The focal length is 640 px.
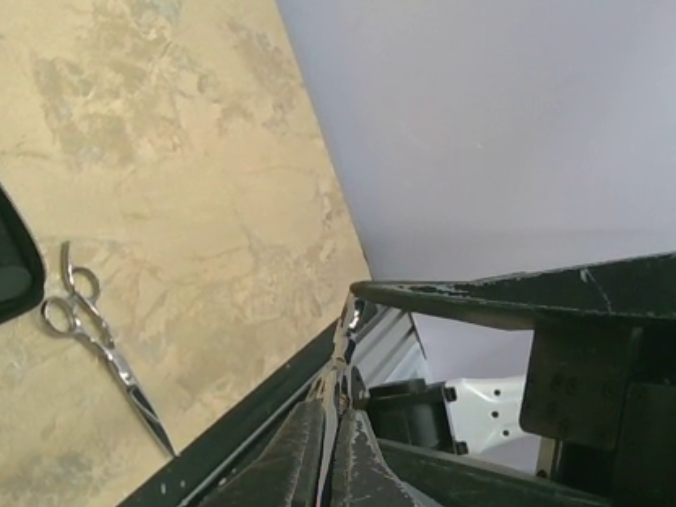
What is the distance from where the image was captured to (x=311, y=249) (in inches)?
27.94

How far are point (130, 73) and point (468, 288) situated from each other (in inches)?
16.75

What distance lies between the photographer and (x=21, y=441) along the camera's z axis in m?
0.369

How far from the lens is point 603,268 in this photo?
0.596 feet

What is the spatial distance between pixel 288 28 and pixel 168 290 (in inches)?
17.98

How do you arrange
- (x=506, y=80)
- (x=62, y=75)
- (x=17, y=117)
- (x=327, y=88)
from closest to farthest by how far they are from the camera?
(x=17, y=117), (x=62, y=75), (x=506, y=80), (x=327, y=88)

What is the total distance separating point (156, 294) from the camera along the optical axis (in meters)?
0.492

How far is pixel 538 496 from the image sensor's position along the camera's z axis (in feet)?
0.552

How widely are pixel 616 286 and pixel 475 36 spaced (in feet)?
2.058

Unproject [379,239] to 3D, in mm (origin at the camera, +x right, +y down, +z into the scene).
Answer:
(57, -17, 857)

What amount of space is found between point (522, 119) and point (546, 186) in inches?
3.27

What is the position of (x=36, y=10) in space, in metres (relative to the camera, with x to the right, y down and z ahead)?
(-0.210, -0.169, 0.464)

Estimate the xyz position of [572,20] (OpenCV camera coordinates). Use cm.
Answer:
(25.6, -25.3, 69.8)

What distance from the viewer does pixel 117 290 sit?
46.0 cm

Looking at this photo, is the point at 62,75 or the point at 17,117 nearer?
the point at 17,117

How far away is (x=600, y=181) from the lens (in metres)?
0.726

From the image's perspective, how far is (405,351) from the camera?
84.2 centimetres

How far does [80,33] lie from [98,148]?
0.090 metres

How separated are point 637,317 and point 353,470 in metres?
0.113

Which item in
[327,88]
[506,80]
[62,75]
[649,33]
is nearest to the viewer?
[62,75]

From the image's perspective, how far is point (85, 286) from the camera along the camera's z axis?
0.437 meters

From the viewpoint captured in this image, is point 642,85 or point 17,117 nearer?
point 17,117

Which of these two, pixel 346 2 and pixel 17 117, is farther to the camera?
pixel 346 2
